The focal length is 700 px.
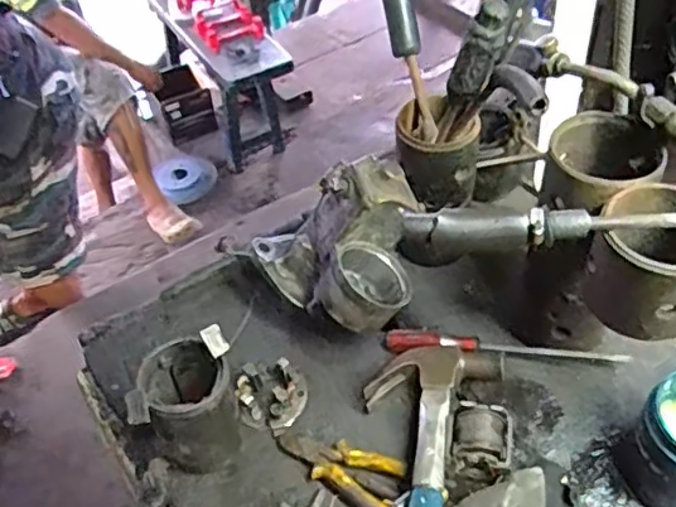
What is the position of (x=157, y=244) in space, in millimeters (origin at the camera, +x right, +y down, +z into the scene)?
(-634, -33, 2505)

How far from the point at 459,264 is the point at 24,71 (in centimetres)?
122.5

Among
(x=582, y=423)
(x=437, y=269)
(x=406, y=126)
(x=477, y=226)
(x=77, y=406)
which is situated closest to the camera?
(x=477, y=226)

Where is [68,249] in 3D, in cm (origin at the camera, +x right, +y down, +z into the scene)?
(-72.7, -1.1, 194.1)

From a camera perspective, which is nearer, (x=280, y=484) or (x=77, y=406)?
(x=280, y=484)

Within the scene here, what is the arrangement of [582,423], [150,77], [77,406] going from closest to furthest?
[582,423]
[77,406]
[150,77]

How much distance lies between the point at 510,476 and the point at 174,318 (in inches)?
15.88

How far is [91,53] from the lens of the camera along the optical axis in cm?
243.6

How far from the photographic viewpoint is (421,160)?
0.697m

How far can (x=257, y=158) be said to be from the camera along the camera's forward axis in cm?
281.6

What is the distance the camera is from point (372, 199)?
649 millimetres

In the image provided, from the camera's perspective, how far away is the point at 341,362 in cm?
73.7

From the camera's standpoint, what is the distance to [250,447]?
26.69 inches

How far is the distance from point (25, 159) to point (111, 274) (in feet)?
2.800

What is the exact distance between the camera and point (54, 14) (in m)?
2.331

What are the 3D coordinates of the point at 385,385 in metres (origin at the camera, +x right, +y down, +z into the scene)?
(0.046, 0.128, 0.681)

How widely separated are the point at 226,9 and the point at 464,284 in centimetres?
210.3

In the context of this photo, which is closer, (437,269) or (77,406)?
(437,269)

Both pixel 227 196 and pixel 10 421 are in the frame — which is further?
pixel 227 196

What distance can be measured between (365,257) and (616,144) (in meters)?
0.263

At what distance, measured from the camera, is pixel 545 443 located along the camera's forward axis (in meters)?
0.633

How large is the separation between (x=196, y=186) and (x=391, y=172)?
2203mm

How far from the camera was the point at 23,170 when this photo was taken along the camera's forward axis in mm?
1673
